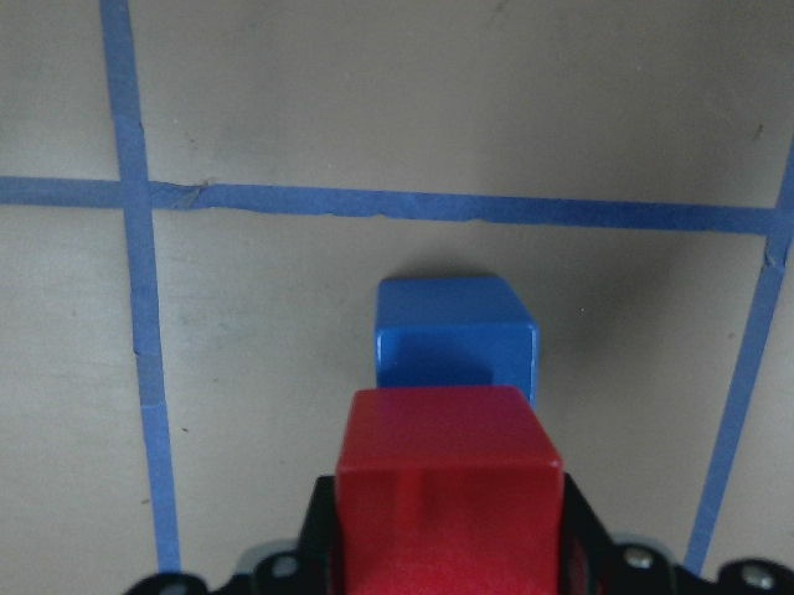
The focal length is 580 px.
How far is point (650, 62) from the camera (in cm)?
19.3
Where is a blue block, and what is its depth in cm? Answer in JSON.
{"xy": [462, 331], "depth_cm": 17.1}
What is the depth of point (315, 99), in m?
0.194
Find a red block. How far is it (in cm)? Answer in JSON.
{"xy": [450, 471], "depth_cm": 12.9}
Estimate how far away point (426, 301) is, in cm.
19.2
